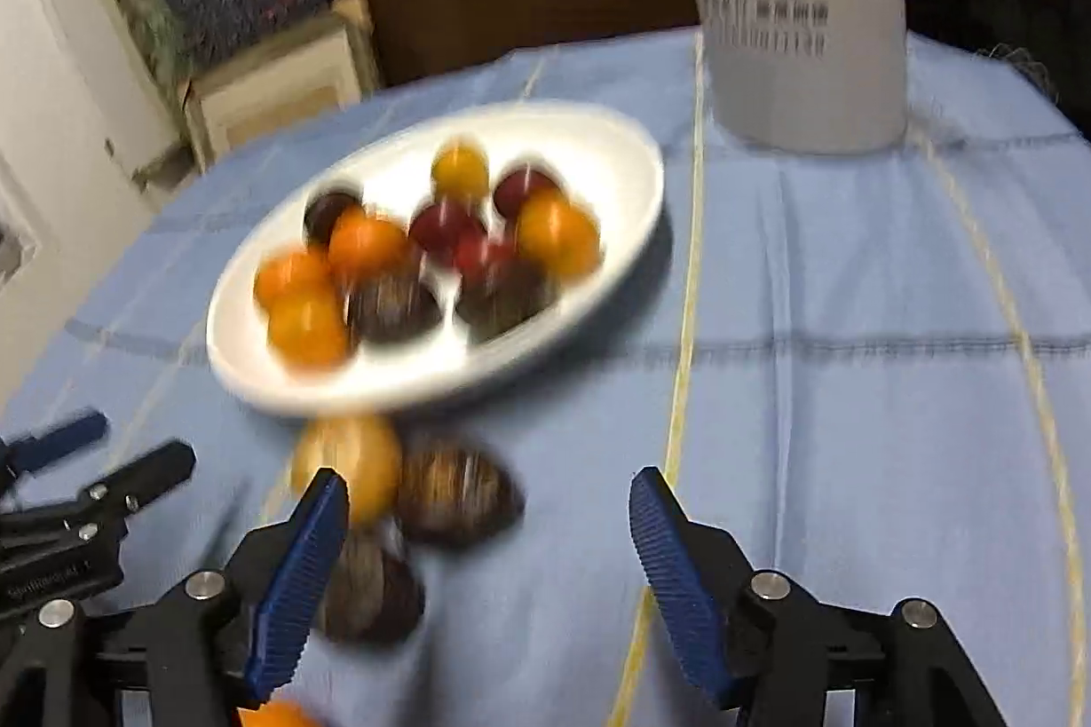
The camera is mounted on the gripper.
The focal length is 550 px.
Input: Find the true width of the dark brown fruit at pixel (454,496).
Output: 1.6 inches
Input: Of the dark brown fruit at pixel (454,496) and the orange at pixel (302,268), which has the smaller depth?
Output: The dark brown fruit
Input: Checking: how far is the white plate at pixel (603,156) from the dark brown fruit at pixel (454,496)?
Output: 8.3 inches
